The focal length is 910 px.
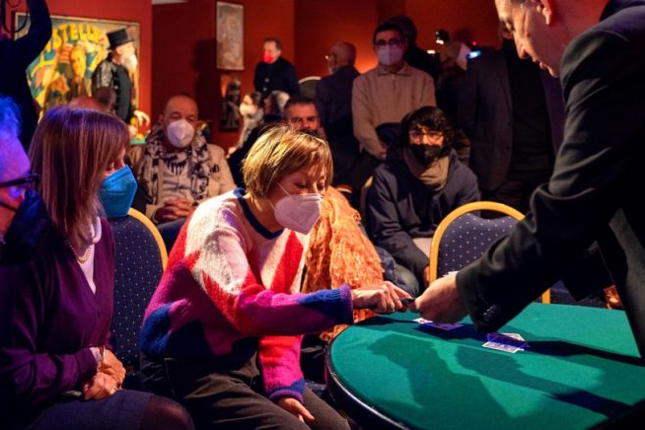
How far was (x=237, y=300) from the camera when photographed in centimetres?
233

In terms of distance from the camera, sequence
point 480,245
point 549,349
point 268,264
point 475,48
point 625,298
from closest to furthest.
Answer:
point 625,298, point 549,349, point 268,264, point 480,245, point 475,48

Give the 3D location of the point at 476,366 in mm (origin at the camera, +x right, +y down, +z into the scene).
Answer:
(332, 326, 1974)

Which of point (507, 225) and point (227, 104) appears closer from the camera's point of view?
point (507, 225)

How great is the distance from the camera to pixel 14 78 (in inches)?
190

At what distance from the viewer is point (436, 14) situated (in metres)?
15.3

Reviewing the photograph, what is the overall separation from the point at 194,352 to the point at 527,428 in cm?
114

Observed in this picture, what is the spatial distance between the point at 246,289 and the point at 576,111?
1.04m

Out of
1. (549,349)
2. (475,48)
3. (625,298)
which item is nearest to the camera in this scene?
(625,298)

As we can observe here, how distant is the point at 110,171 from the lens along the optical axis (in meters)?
2.46

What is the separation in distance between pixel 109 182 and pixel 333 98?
366 cm

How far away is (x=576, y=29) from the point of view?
183 centimetres

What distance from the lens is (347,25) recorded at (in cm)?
1568

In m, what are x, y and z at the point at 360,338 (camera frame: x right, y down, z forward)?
(0.09, 0.30, 2.24)

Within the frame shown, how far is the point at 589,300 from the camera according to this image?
12.6ft

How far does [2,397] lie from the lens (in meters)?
2.01

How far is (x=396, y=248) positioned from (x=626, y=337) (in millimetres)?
2320

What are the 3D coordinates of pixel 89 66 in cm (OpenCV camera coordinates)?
(-298, -189, 1162)

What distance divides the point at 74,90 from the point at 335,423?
9.81 m

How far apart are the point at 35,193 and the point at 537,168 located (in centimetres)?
417

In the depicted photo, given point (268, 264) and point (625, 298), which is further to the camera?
point (268, 264)

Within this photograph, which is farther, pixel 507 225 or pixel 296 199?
pixel 507 225

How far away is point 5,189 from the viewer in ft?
4.57
